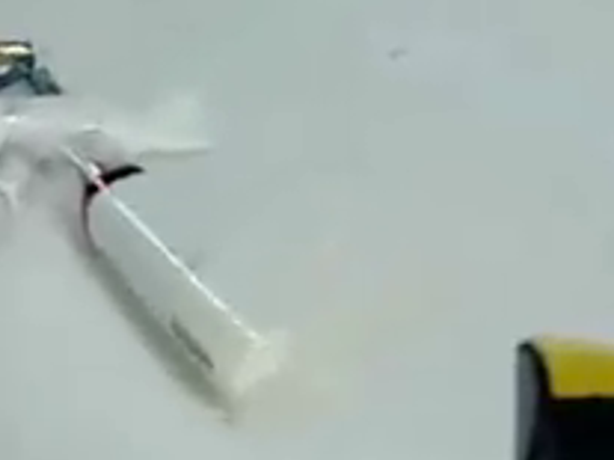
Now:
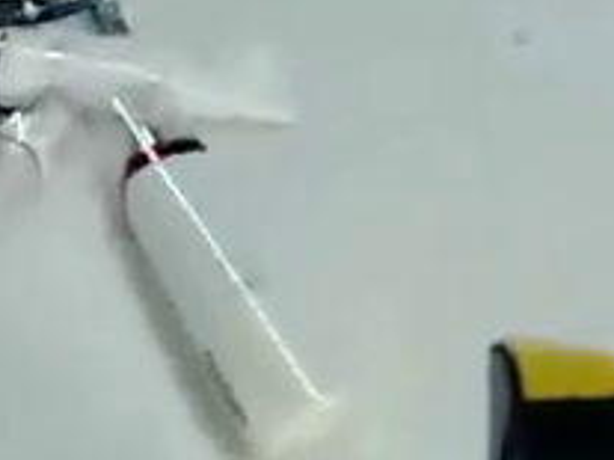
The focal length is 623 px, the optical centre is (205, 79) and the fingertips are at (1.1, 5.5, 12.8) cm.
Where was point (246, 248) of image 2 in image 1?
[187, 239]
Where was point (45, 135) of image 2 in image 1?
[11, 181]
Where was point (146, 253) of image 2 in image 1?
[110, 262]
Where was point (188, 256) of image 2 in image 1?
[145, 255]
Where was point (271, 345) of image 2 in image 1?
[221, 306]
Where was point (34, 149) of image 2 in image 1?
[5, 193]
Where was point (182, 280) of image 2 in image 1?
[143, 274]
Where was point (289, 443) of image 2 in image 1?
[249, 384]
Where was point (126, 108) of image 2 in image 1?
[74, 152]
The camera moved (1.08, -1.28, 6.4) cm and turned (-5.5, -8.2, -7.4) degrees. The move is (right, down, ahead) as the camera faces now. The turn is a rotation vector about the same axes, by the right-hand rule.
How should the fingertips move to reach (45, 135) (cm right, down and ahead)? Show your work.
Same point in image 1: (11, 181)
Lens distortion: too large to triangulate
Depth ≈ 27.5 cm
Right of the camera = (x - centre x) * depth / focal length = (45 - 205) * 27.5 / 623 = -7.1 cm
Down from the camera = (y - centre y) * depth / focal length = (135 - 79) * 27.5 / 623 = 2.5 cm
Offset = (right, down, depth) - fingertips = (-7.1, 2.5, 27.5) - (1.1, 5.5, 12.8) = (-8.2, -3.0, 14.7) cm
Between the fingers? no
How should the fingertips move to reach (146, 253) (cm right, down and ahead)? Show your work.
Same point in image 1: (110, 262)
Lens distortion: small
Corrected for the turn = (110, 262) rotated by (5.5, 8.2, 7.4) degrees = (183, 189)
Shift in y = 189 - 253 = -64 px
Pixels from centre = 189 - 79 = 110 px
Depth = (focal length * move down - pixels from centre * move ahead) / shift = (623 * (-1.28) - 110 * 6.4) / (-64) = (-797.44 - 704) / (-64) = -1501.44 / (-64) = 23.5 cm
Right of the camera ≈ -2.3 cm
Down from the camera ≈ 6.8 cm
Offset = (right, down, depth) - fingertips = (-2.3, 6.8, 23.5) - (1.1, 5.5, 12.8) = (-3.4, 1.3, 10.7) cm
Between the fingers? no
